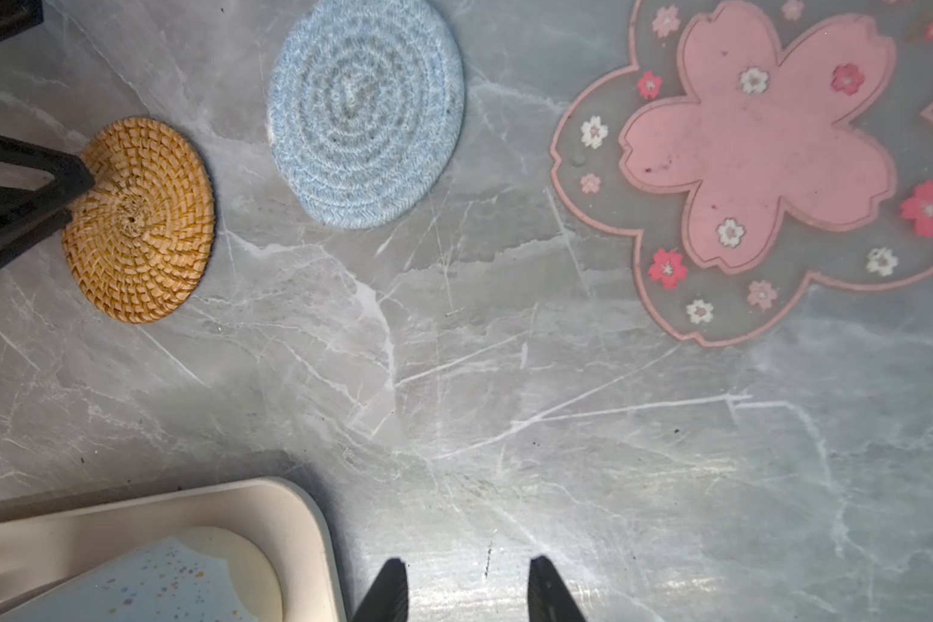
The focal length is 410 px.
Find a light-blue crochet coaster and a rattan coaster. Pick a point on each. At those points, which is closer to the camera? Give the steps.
Light-blue crochet coaster: at (366, 96), depth ≈ 19.8 cm
Rattan coaster: at (140, 231), depth ≈ 22.8 cm
Compare the depths: 19.8 < 22.8
Closer to the camera: light-blue crochet coaster
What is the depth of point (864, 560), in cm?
16.0
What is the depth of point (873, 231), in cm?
15.6
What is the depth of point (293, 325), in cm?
21.5
